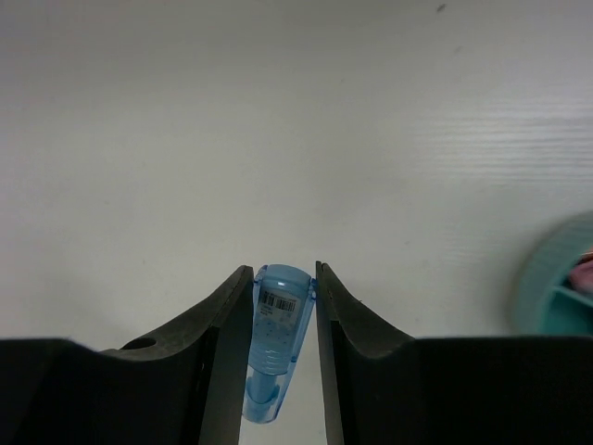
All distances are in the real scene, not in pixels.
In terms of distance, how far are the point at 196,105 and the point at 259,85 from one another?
0.219 ft

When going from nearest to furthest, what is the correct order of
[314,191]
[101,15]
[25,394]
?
[25,394], [314,191], [101,15]

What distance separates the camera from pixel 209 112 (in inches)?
13.16

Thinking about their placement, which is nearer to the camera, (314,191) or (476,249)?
(476,249)

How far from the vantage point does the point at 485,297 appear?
0.256 m

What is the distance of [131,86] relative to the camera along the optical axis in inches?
14.50

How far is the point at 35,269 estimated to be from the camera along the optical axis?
435 mm

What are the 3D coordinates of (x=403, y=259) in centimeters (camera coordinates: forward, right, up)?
(27.6, 7.9, -2.6)

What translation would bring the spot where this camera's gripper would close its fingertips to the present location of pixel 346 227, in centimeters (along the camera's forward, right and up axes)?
(14.2, 4.3, 1.7)

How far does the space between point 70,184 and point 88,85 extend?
0.109 metres

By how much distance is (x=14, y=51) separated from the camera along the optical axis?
1.424ft

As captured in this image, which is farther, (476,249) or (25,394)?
(476,249)

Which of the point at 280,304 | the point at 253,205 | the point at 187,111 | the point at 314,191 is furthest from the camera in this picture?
the point at 187,111

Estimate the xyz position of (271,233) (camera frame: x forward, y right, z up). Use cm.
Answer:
(31.6, -2.3, -0.7)

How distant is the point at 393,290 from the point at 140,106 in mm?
298

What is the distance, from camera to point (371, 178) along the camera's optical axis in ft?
0.925

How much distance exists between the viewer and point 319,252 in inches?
11.82

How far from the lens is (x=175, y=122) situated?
34.9 cm

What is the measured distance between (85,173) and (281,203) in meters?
0.237

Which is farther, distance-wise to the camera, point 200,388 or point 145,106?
point 145,106

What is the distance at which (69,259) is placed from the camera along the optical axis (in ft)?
1.351

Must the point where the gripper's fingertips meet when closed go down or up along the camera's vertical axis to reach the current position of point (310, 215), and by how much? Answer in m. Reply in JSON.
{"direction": "up", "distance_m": 0.027}

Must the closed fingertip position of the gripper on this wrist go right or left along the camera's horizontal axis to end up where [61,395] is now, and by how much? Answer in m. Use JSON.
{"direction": "left", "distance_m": 0.016}

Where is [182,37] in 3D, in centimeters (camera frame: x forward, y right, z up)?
(34.2, -10.9, 17.7)

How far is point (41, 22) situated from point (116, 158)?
197 mm

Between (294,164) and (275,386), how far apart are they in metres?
0.186

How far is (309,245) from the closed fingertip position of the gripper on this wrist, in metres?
0.155
